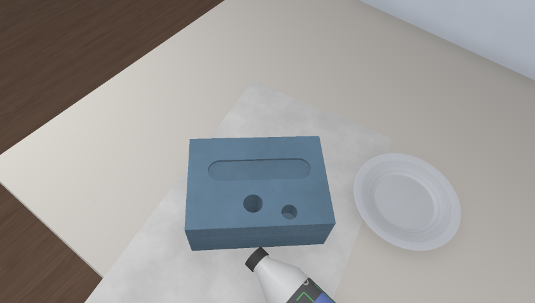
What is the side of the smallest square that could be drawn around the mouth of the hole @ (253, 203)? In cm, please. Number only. 2.5
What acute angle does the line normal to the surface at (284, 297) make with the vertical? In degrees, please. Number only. 30
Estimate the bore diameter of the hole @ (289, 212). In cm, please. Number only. 2.0
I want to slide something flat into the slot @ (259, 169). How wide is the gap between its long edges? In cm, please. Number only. 3.2
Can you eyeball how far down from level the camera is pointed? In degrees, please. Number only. 56
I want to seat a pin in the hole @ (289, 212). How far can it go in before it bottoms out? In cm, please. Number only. 2.5
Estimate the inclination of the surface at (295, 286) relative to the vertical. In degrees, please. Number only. 85
